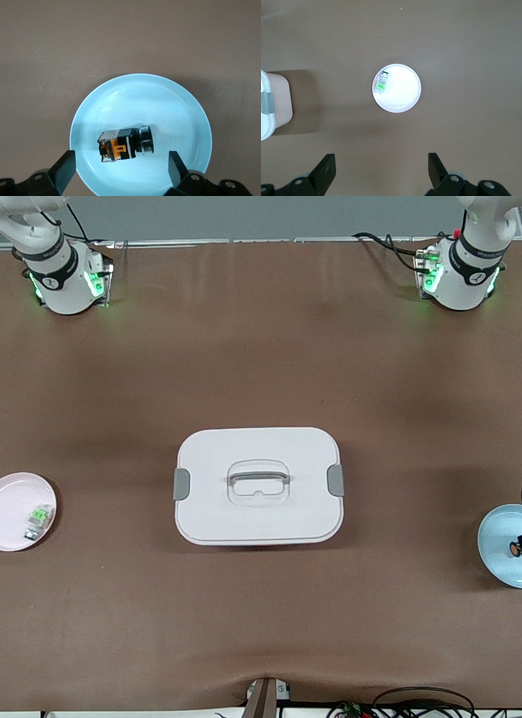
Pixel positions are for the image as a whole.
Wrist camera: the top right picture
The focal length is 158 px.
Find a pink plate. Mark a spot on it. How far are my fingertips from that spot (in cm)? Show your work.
Where the fingertips would meet: at (382, 156), depth ≈ 16.4 cm
Pink plate: at (404, 91), depth ≈ 61.3 cm
Ahead = object depth - fingertip depth = 61.3 - 16.4 = 44.9 cm
Right of the fingertips ≈ 5.6 cm
Down from the fingertips ≈ -8.5 cm
Distance = √(ahead² + right² + down²) = √(44.9² + 5.6² + (-8.5)²) = 46.0 cm
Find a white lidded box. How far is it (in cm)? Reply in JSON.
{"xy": [275, 102], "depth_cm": 51.2}
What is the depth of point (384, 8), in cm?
58.5
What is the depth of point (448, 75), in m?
0.604
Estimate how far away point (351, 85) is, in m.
0.618
